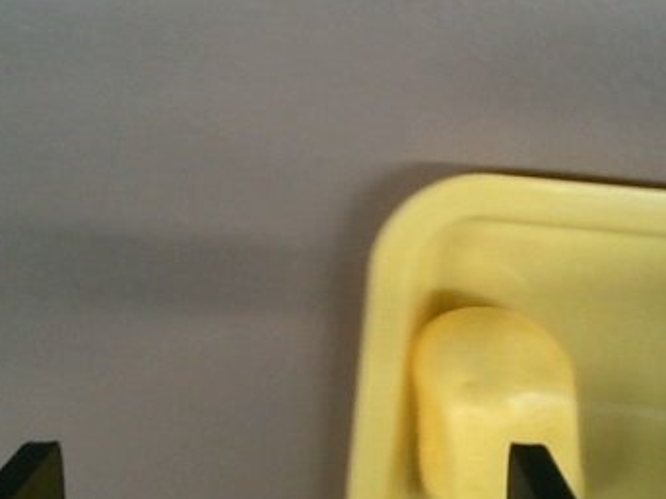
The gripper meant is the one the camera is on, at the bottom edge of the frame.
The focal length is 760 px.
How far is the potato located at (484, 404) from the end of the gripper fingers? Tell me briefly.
Approximately 9.5 centimeters.
